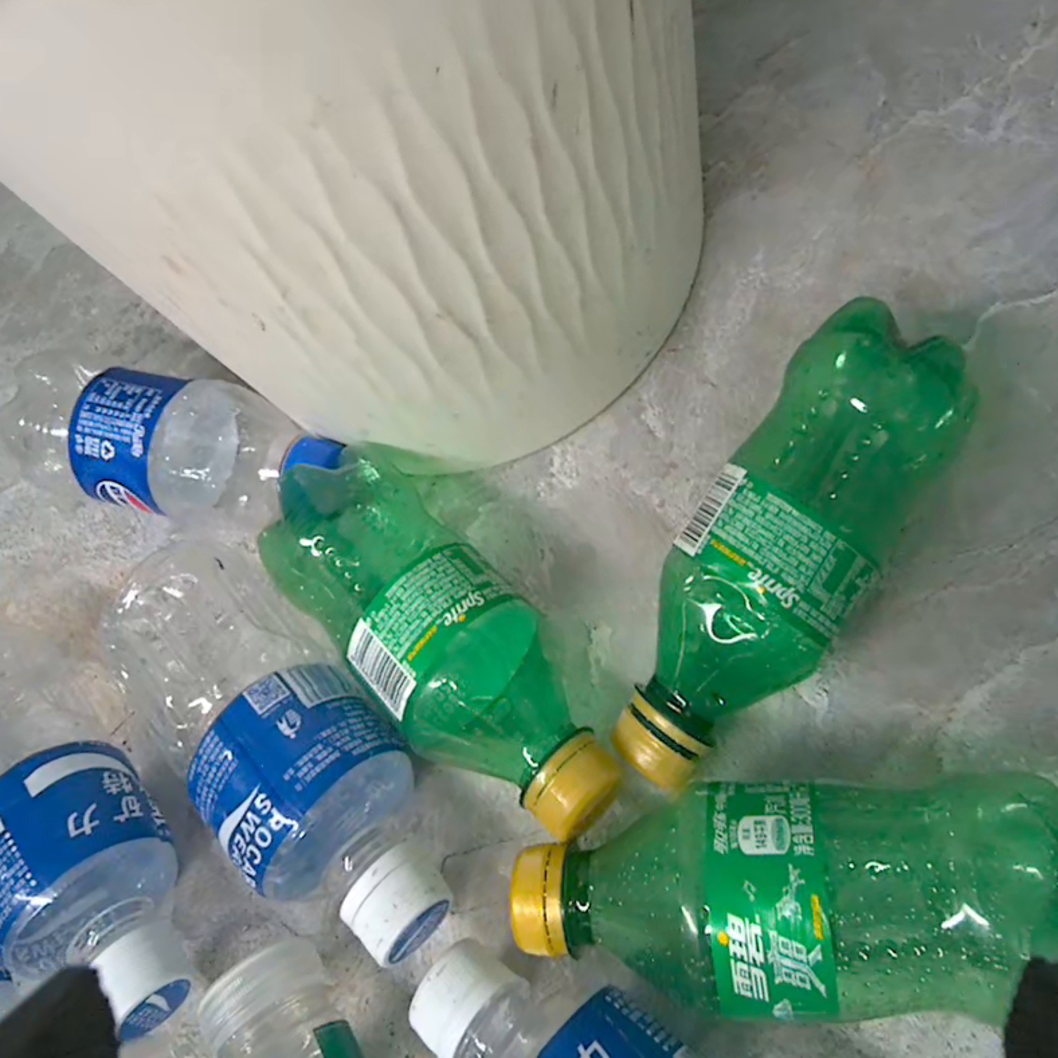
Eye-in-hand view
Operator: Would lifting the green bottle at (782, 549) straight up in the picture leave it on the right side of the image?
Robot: yes
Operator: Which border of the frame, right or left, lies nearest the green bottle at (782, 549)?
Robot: right
